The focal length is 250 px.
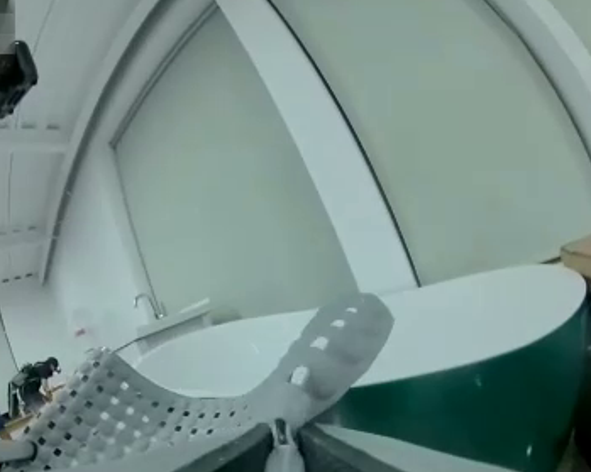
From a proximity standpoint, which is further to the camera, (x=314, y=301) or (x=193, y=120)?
(x=193, y=120)

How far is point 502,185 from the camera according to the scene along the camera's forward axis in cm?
77.2

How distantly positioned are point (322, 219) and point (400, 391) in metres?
0.894

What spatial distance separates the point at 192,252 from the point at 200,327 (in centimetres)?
52.2

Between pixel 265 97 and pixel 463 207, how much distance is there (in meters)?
1.022

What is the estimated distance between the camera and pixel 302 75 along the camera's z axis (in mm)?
1014

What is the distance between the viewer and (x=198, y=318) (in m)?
1.236

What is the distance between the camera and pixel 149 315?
158.3 cm

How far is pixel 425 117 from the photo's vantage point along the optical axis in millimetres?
892

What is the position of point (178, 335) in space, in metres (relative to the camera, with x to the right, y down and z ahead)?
(-0.574, 0.468, 1.096)

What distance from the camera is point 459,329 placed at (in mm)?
583

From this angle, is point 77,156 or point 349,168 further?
point 77,156

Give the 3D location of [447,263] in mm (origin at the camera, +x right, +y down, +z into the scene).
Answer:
(559, 79, 862)

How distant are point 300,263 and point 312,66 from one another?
846 mm

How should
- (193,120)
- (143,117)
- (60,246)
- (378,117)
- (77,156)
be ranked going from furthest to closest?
(60,246) → (77,156) → (143,117) → (193,120) → (378,117)

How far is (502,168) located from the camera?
2.527 feet

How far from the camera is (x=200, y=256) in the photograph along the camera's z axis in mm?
1522
